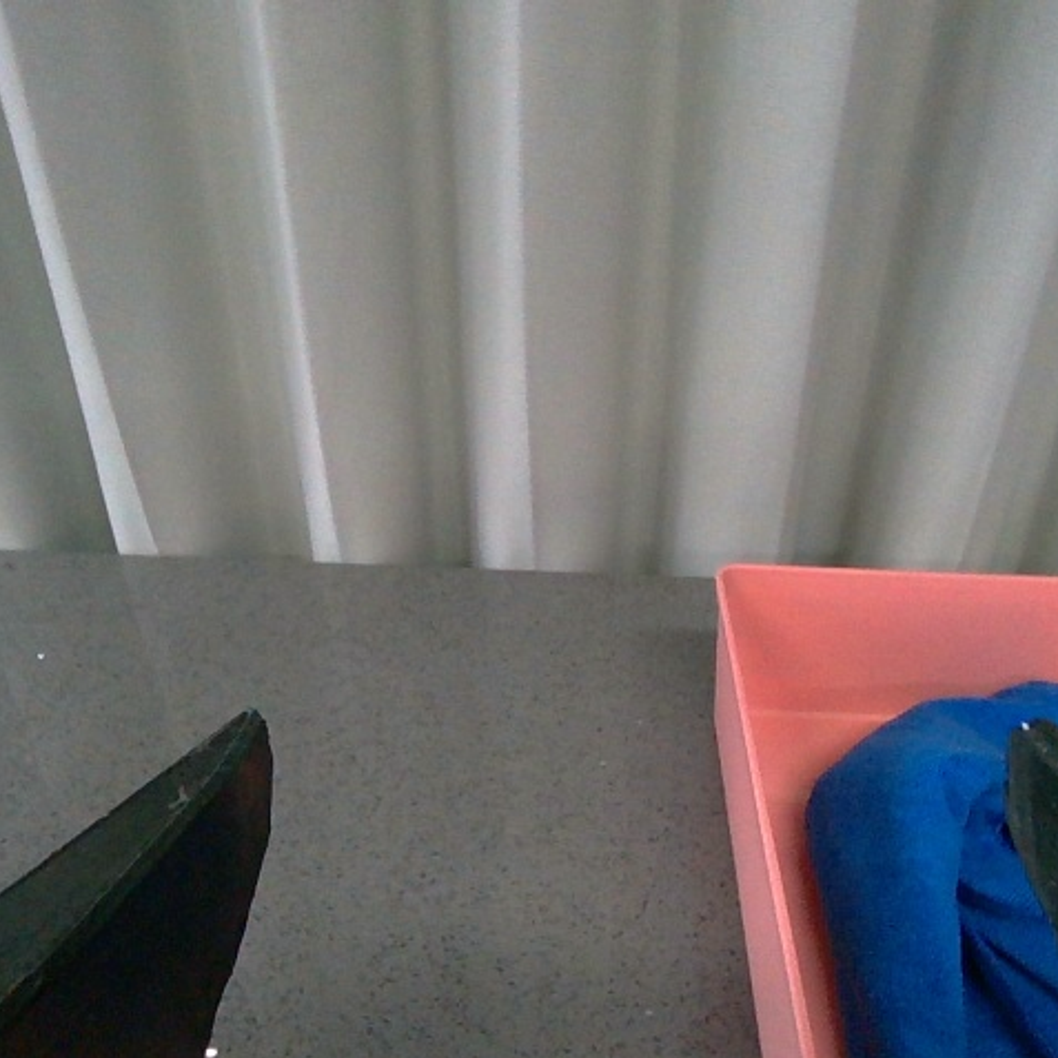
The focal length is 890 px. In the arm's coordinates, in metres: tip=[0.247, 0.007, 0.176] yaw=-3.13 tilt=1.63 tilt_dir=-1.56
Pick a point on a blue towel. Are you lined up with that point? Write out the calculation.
Blue towel: at (926, 868)
Spot straight below the gripper: below the picture
Offset right in the picture ≈ 0.139 m
Offset up in the picture ≈ 0.179 m
Picture right, in the arm's axes = (cos(yaw), sin(yaw)) = (cos(-3.13), sin(-3.13)) = (-1.000, -0.012)
Picture up, in the arm's axes = (-sin(yaw), cos(yaw)) = (0.012, -1.000)
Move = offset right × picture right + offset up × picture up = 0.139 × (-1.000, -0.012) + 0.179 × (0.012, -1.000) = (-0.137, -0.181) m
Goal = tip + move = (0.247, 0.007) + (-0.137, -0.181) = (0.110, -0.174) m
Distance to move = √((-0.137)² + (-0.181)²) = 0.227 m
Lined up (within 0.02 m)? 0.227 ≥ 0.02, so no
